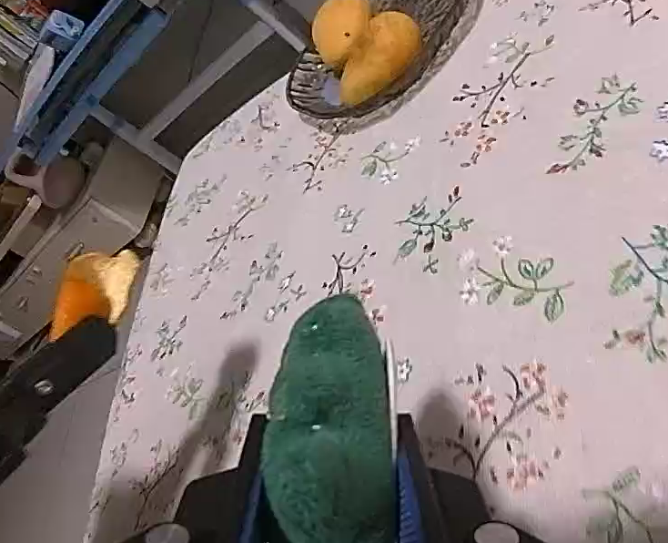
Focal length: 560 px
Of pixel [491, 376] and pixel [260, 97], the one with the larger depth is pixel [260, 97].
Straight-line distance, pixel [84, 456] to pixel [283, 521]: 1646 mm.
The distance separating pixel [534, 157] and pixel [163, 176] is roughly 1664 mm.
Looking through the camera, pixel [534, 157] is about 214 mm away.
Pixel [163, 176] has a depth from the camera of 1731 mm.
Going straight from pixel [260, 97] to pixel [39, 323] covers 2106 mm.
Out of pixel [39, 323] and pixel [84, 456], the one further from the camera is pixel [39, 323].
